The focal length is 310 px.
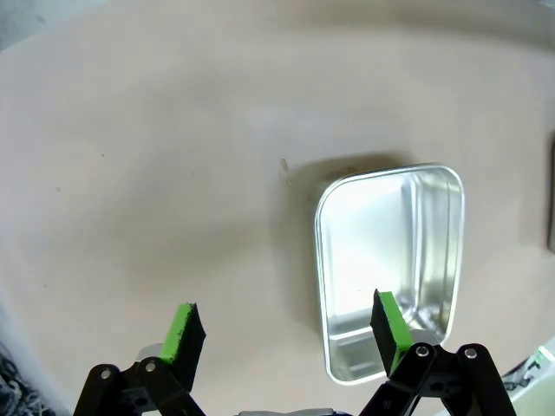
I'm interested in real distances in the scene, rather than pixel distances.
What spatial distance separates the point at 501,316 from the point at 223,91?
455mm

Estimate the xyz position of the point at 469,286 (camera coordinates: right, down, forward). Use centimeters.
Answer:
(22.9, 8.8, 32.3)

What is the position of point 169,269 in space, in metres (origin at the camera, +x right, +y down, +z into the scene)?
(-0.091, 0.048, 0.252)

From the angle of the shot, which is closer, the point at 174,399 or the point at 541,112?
the point at 174,399

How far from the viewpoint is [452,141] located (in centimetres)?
27.1

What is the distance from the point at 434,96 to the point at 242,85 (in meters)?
0.175

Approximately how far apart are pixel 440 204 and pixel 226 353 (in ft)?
0.785

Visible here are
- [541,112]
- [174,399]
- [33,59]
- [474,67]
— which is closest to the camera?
[174,399]

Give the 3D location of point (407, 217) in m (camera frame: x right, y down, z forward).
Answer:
(0.120, 0.005, 0.278)

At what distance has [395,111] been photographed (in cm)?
25.3

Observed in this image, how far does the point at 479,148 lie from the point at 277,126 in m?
0.215

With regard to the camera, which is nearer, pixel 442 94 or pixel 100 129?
pixel 100 129

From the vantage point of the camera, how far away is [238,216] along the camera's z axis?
25.1 centimetres

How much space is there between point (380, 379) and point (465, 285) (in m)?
0.152

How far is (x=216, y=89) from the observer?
0.736 ft

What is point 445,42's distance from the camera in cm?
24.4

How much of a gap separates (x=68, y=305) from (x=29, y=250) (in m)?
0.065

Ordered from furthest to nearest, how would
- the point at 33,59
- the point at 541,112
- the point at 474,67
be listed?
the point at 541,112 > the point at 474,67 > the point at 33,59

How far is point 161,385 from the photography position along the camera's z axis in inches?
3.19

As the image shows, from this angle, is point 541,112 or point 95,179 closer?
point 95,179

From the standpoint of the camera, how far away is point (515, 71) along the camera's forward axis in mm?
266

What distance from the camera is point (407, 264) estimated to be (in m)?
0.293

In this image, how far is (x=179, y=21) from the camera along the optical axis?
0.672ft
